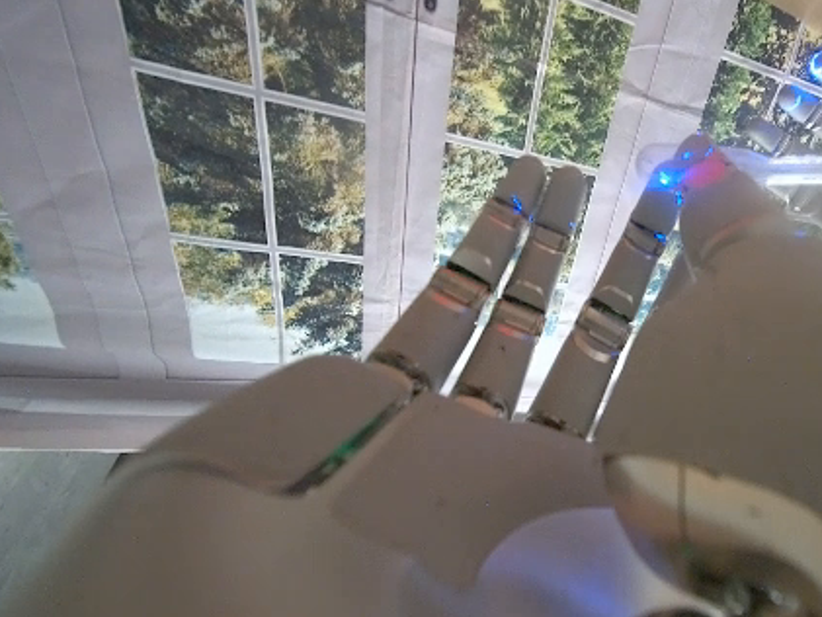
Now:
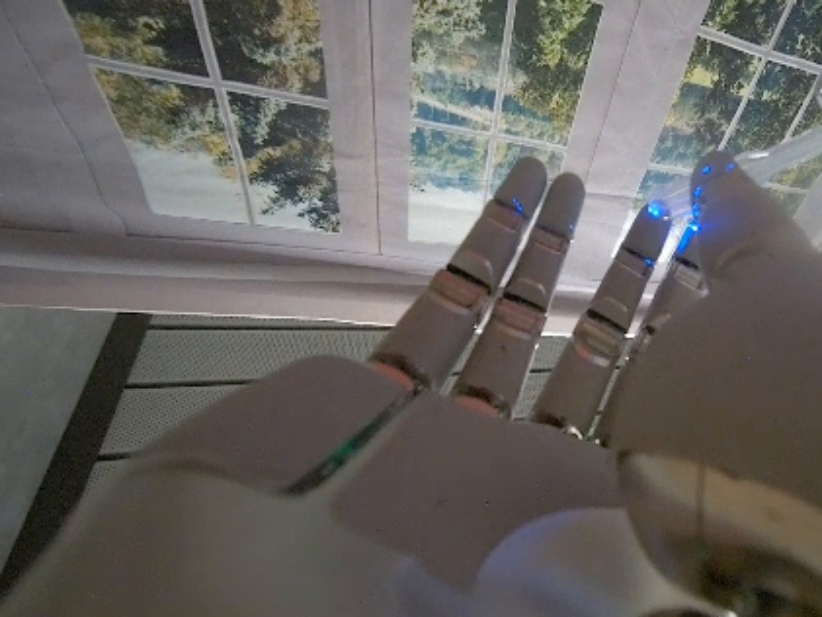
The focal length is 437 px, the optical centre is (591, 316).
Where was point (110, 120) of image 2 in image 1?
[176, 281]
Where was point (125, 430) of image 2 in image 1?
hidden
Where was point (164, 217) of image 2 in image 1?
[204, 361]
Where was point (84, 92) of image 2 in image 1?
[161, 261]
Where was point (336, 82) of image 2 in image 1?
[372, 243]
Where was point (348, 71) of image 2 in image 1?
[383, 234]
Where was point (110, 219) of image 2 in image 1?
[154, 365]
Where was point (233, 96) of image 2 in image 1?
[284, 258]
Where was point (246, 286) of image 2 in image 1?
hidden
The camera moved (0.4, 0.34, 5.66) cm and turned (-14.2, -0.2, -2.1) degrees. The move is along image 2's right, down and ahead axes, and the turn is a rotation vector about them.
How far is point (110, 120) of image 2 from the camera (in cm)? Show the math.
In image 1: (176, 281)
Lens distortion: small, but non-square pixels can throw off triangulation
Depth ≈ 52.7 cm
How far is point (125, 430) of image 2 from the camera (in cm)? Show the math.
In image 1: hidden, so can't triangulate
Depth ≈ 114.2 cm
